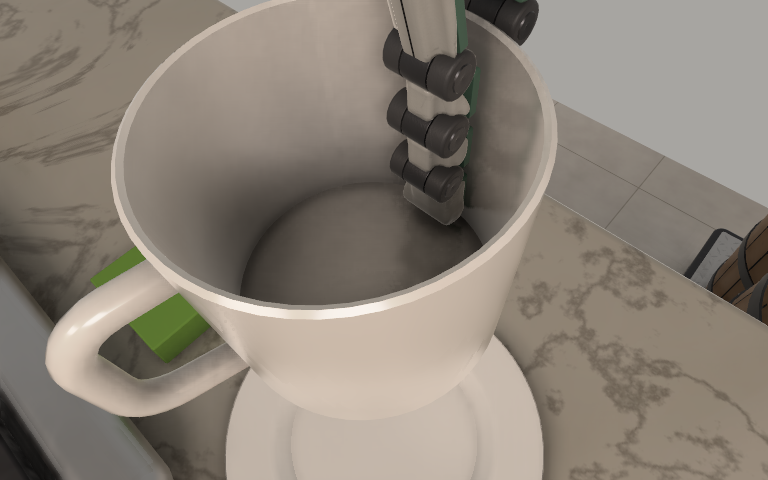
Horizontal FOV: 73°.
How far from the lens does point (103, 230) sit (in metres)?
0.58

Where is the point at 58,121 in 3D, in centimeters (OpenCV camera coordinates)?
(-42.6, -15.5, 67.8)

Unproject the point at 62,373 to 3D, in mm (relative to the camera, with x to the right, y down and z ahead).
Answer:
(-75, 31, 122)

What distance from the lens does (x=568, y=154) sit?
1.92m

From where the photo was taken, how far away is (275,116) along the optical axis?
0.19 metres

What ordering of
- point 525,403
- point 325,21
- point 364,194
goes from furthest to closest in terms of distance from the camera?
point 525,403, point 364,194, point 325,21

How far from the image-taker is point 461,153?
6.95 inches

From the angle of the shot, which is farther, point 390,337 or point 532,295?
point 532,295

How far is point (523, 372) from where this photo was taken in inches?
18.55

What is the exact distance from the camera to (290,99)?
186mm

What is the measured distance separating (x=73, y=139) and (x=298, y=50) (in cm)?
61.3

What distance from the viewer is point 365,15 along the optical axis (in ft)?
0.54

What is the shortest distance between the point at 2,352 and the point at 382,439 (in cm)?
32.0

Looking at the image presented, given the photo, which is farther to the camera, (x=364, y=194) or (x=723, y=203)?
(x=723, y=203)

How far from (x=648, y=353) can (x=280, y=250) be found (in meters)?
0.40

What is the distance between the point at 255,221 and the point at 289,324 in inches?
4.54

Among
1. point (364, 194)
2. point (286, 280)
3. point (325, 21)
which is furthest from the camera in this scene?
point (364, 194)

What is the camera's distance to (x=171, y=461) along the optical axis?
0.44 meters

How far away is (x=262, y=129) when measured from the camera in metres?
0.19

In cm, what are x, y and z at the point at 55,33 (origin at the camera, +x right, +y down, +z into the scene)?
(-49.9, -31.3, 78.8)

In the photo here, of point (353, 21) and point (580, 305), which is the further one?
point (580, 305)

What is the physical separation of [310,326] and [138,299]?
0.151 ft

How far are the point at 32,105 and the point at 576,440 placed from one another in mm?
770
